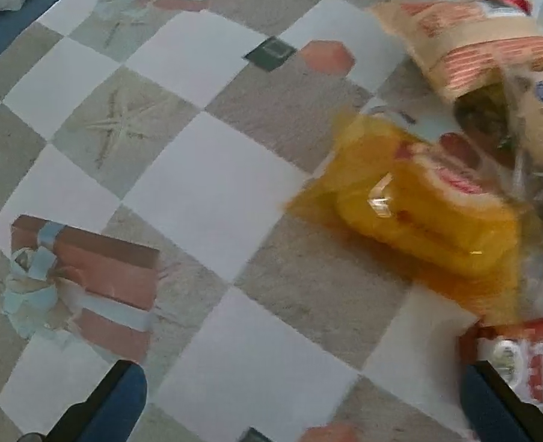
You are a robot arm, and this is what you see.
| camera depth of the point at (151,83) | 0.191 meters. |
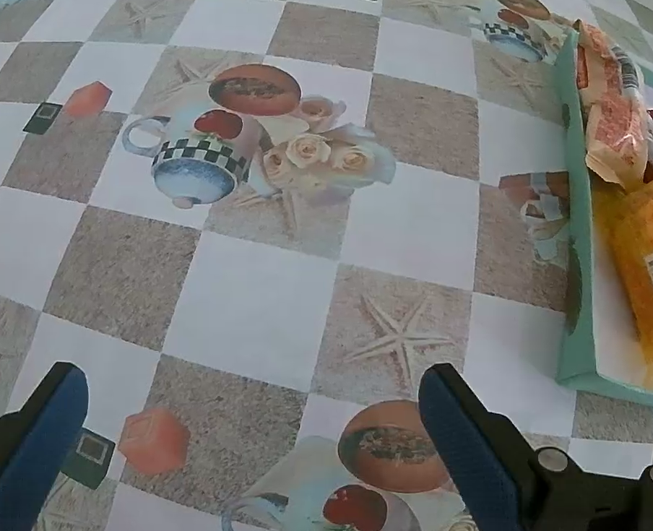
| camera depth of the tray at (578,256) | 0.202 meters. |
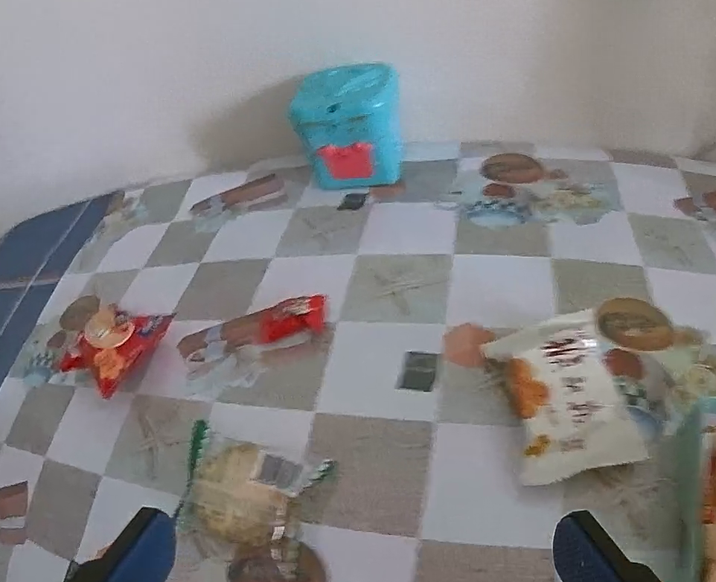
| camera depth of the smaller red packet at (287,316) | 0.278 meters. |
